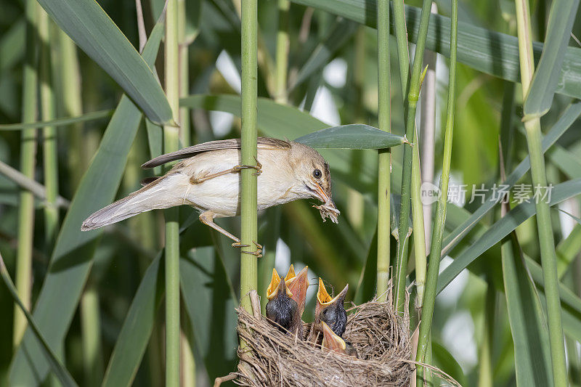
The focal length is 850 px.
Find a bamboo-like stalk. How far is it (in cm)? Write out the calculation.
Location: (427, 131)
Endpoints: (418, 286), (433, 3)
Span in pixels = sqrt((433 - 418)**2 + (286 - 3)**2) = 283 px
Real span ~ 13.9 cm
Depth = focal length * real span / span in pixels = 850 * 13.9 / 283 = 41.7 cm
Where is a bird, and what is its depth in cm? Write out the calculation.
Location: (224, 183)
Endpoints: (83, 222), (329, 170)
Span in pixels = sqrt((329 - 83)**2 + (222 - 170)**2) = 251 px
Real span ~ 11.7 cm
Depth = focal length * real span / span in pixels = 850 * 11.7 / 251 = 39.6 cm
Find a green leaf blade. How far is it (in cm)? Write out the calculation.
Location: (79, 241)
Endpoints: (24, 383), (160, 26)
Span in pixels = sqrt((160 - 24)**2 + (383 - 26)**2) = 382 px
Real span ~ 18.8 cm
Depth = focal length * real span / span in pixels = 850 * 18.8 / 382 = 41.8 cm
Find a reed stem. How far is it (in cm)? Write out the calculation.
Location: (49, 130)
Endpoints: (41, 8), (51, 247)
Span in pixels = sqrt((51 - 41)**2 + (247 - 8)**2) = 239 px
Real span ~ 13.1 cm
Depth = focal length * real span / span in pixels = 850 * 13.1 / 239 = 46.6 cm
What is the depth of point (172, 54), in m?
0.39
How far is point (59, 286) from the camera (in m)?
0.42
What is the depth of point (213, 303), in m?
0.43
